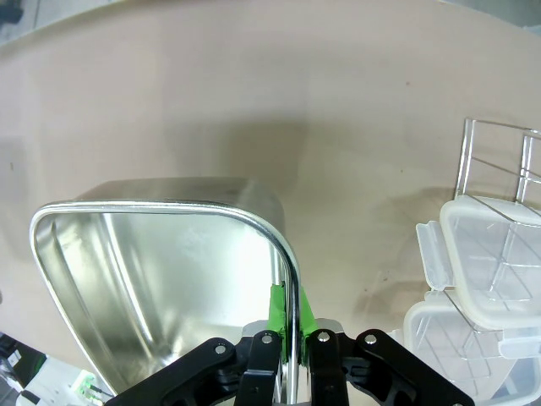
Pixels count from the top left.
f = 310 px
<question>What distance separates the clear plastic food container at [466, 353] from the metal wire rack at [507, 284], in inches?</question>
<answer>4.9</answer>
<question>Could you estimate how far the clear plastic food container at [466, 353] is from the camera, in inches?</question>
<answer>13.7</answer>
